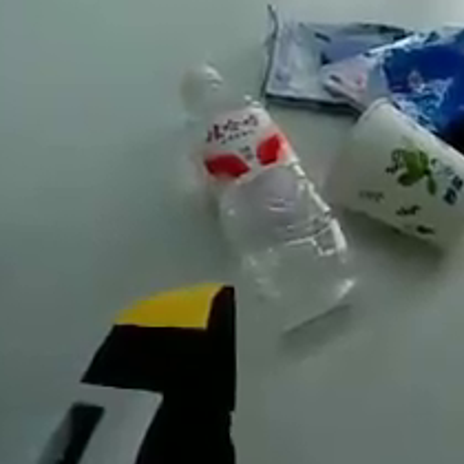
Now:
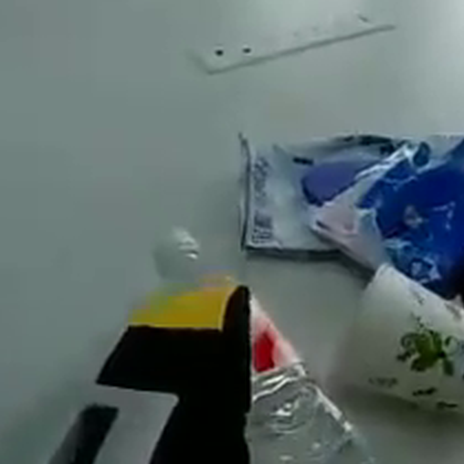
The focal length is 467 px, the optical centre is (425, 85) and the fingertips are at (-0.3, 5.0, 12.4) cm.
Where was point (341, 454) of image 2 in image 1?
[326, 264]
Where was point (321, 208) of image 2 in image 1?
[335, 66]
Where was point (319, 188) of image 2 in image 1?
[335, 56]
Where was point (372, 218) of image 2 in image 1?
[380, 70]
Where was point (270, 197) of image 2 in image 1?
[291, 60]
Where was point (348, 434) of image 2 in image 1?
[333, 238]
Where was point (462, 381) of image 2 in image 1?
[443, 202]
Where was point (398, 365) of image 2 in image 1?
[386, 178]
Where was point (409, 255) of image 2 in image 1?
[410, 110]
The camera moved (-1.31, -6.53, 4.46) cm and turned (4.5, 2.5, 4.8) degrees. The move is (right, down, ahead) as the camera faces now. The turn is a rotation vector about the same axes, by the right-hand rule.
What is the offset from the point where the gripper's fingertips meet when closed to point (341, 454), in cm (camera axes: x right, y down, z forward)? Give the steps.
Same point in image 1: (326, 264)
Lens distortion: too large to triangulate
Depth by eye: about 17.2 cm
Right of the camera: about -4.1 cm
Down from the camera: about 18.0 cm
Offset = (right, down, depth) - fingertips = (-4.1, 18.0, 17.2) - (-0.3, 5.0, 12.4) = (-3.8, 13.0, 4.8) cm
Is that point where the fingertips would close? no
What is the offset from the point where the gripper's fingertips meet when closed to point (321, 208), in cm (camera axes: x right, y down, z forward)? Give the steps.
Same point in image 1: (335, 66)
Lens distortion: small
Corrected for the turn = (335, 66) rotated by (-4.5, -2.5, -4.8) degrees = (314, 111)
Shift in y = 111 - 208 = -97 px
Pixels from centre = 111 - 85 = 26 px
Depth = (focal length * move down - pixels from centre * move ahead) / shift = (467 * (-6.53) - 26 * 4.46) / (-97) = (-3049.51 - 115.96) / (-97) = -3165.47 / (-97) = 32.6 cm
Right of the camera: about -7.6 cm
Down from the camera: about 9.1 cm
Offset = (right, down, depth) - fingertips = (-7.6, 9.1, 32.6) - (-0.3, 5.0, 12.4) = (-7.3, 4.1, 20.2) cm
Is that point where the fingertips would close? no
